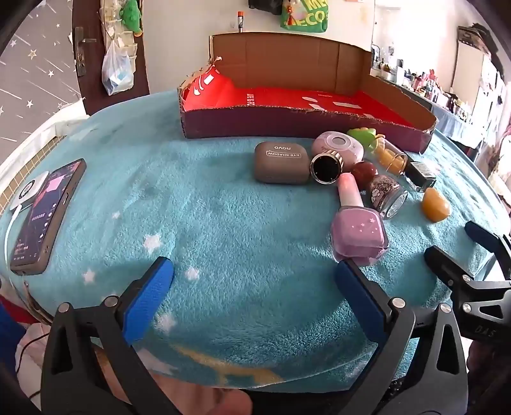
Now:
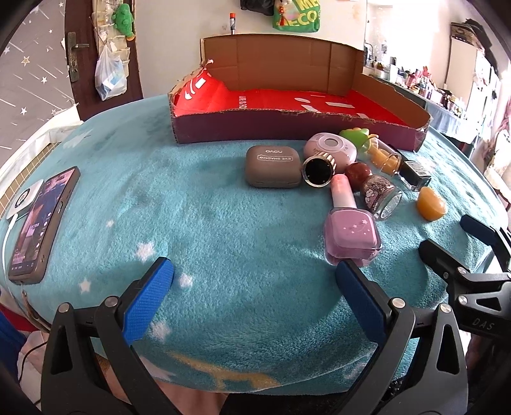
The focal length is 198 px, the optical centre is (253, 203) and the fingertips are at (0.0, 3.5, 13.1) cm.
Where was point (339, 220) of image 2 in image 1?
[347, 218]
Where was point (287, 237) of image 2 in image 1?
[294, 233]
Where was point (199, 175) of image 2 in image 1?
[208, 169]
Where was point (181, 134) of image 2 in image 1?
[189, 129]
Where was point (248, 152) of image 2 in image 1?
[256, 148]
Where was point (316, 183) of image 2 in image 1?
[324, 180]
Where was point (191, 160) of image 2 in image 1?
[200, 154]
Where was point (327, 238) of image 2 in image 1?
[335, 236]
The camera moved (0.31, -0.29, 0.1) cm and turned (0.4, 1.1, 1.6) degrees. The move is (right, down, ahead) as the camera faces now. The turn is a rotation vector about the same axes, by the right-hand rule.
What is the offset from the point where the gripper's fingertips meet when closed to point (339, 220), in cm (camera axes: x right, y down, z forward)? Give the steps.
Match in image 1: (347, 218)
Lens distortion: small
With the camera's turn undone = (347, 218) rotated by (-0.4, -1.1, -1.6) degrees = (343, 217)
Parallax in x = 343 - 339 = 4 px, too small to triangulate
Depth ≈ 11.6 cm
Right of the camera ≈ 5.4 cm
Down from the camera ≈ 1.0 cm
From the fingertips = (right, down, depth) - fingertips = (5.4, 1.0, 11.6) - (0.0, 3.5, 13.1) = (5.4, -2.5, -1.5) cm
Between the fingers? no
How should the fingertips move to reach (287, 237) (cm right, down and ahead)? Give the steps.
Match in image 1: (294, 233)
Lens distortion: small
With the camera's turn undone = (294, 233) rotated by (-0.4, -1.1, -1.6) degrees = (291, 233)
Parallax in x = 291 - 287 = 4 px, too small to triangulate
Depth ≈ 12.7 cm
Right of the camera = (x - centre x) * depth / focal length = (287 - 253) * 12.7 / 198 = 2.2 cm
Down from the camera = (y - centre y) * depth / focal length = (237 - 203) * 12.7 / 198 = 2.2 cm
From the fingertips = (right, down, depth) - fingertips = (2.2, 2.2, 12.7) - (0.0, 3.5, 13.1) = (2.2, -1.3, -0.4) cm
Between the fingers? maybe
